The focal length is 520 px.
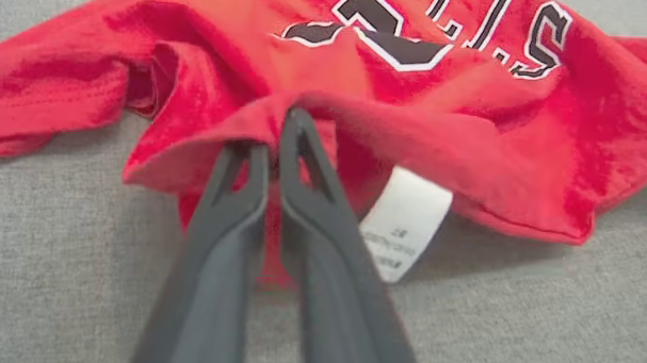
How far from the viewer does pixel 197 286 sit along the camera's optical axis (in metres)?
0.067

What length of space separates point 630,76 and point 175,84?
214 mm

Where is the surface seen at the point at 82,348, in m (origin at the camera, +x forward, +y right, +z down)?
(0.158, -0.073, 0.051)

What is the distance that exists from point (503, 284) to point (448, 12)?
0.158 meters

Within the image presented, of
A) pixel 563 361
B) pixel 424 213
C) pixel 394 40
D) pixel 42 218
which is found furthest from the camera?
pixel 394 40

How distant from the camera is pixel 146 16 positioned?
19.3 cm

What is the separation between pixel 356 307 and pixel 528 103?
21.9 cm

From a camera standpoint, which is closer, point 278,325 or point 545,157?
point 278,325

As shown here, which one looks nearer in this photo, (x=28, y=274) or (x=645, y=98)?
(x=28, y=274)

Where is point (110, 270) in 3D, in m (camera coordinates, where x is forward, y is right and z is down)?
(0.173, -0.071, 0.030)

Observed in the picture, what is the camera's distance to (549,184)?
0.809ft

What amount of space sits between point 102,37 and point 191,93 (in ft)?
0.132

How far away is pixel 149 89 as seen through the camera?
8.11 inches

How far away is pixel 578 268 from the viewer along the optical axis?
0.803 feet

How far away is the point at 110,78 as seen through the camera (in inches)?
7.35

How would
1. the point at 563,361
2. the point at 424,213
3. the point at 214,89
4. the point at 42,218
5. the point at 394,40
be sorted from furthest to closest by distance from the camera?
1. the point at 394,40
2. the point at 563,361
3. the point at 214,89
4. the point at 42,218
5. the point at 424,213

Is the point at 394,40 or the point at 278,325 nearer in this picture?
the point at 278,325

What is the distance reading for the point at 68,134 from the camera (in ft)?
0.645

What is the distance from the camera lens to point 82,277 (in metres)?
0.169

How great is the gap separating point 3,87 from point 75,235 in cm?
6.3

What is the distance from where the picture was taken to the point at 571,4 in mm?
442

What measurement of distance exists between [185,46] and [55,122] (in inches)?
2.26

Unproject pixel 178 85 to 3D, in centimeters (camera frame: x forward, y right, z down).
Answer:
(18.4, -5.3, -3.5)
